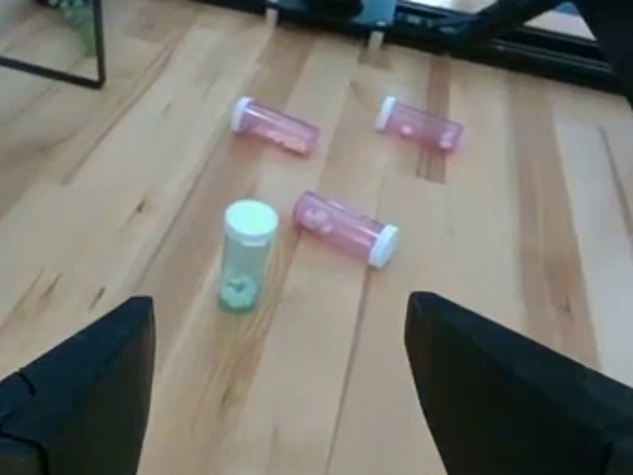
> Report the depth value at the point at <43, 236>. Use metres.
About 0.338 m.
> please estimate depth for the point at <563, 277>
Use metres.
About 0.403 m.
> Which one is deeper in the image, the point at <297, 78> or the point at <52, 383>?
The point at <297, 78>.
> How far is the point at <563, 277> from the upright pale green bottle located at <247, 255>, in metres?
About 0.215 m.
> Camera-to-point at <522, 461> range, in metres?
About 0.077 m.
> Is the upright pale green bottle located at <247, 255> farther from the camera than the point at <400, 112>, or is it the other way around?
The point at <400, 112>.
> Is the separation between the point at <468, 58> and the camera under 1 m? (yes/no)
Yes.
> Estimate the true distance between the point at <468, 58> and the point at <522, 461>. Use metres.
About 0.586 m.
